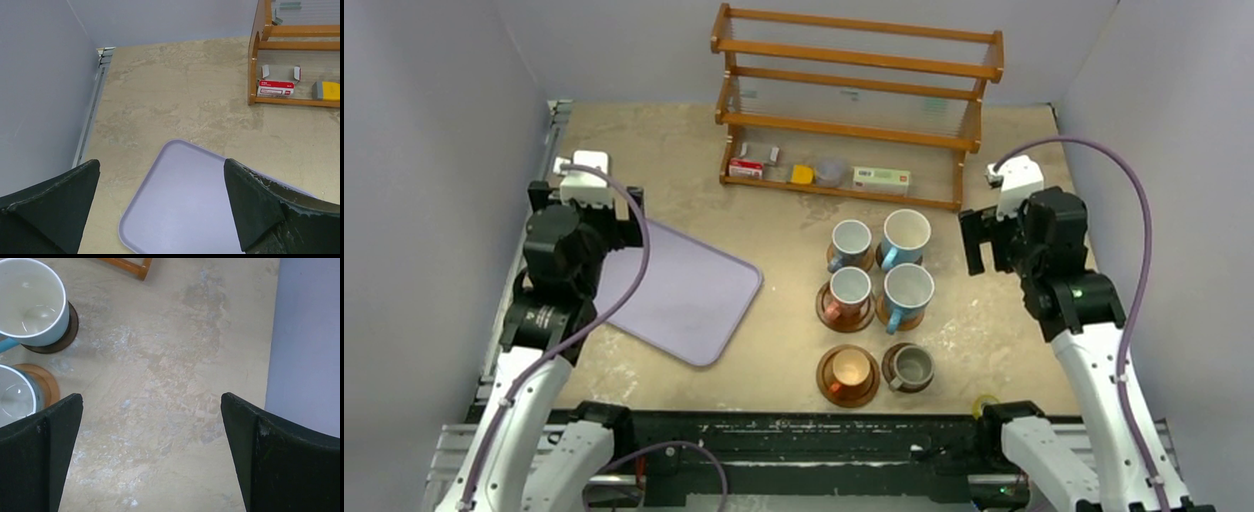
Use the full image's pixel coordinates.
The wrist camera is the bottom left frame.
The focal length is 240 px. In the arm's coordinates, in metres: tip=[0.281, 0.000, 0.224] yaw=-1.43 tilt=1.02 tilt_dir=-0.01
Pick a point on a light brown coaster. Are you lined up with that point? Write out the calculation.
Light brown coaster: pixel (49, 382)
Going straight down, the gripper lands at: (119, 397)
Gap right in the picture: about -0.099 m
Gap up in the picture: about 0.021 m
Picture right, in the arm's axes = (cos(yaw), sin(yaw)) = (cos(-1.43), sin(-1.43)) = (0.140, -0.990)
Picture up, in the arm's axes = (-sin(yaw), cos(yaw)) = (0.990, 0.140)
Move = gap right * picture right + gap up * picture up = -0.099 * (0.140, -0.990) + 0.021 * (0.990, 0.140) = (0.007, 0.101) m
Goal = tip + move = (0.281, 0.000) + (0.007, 0.101) = (0.288, 0.101) m
Distance to move = sqrt(0.007^2 + 0.101^2) = 0.101 m
Lined up (within 0.02 m)? 0.101 >= 0.02, so no
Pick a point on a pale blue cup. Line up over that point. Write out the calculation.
Pale blue cup: pixel (21, 298)
Going straight down, the gripper lands at: (119, 397)
Gap right in the picture: about -0.127 m
Gap up in the picture: about 0.122 m
Picture right, in the arm's axes = (cos(yaw), sin(yaw)) = (cos(-1.43), sin(-1.43)) = (0.140, -0.990)
Picture up, in the arm's axes = (-sin(yaw), cos(yaw)) = (0.990, 0.140)
Move = gap right * picture right + gap up * picture up = -0.127 * (0.140, -0.990) + 0.122 * (0.990, 0.140) = (0.103, 0.143) m
Goal = tip + move = (0.281, 0.000) + (0.103, 0.143) = (0.384, 0.143) m
Distance to move = sqrt(0.103^2 + 0.143^2) = 0.176 m
Lined up to begin with (within 0.02 m)? 0.176 >= 0.02, so no
